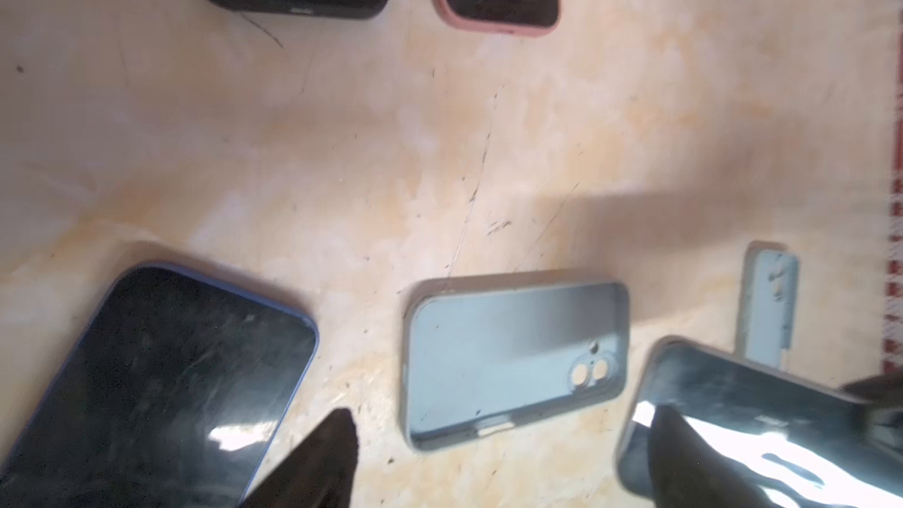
the case - width - 8.4cm
distant one of the case, the phone - The case
distance from the case near x=509, y=356 to the phone near x=780, y=424 - 12.9cm
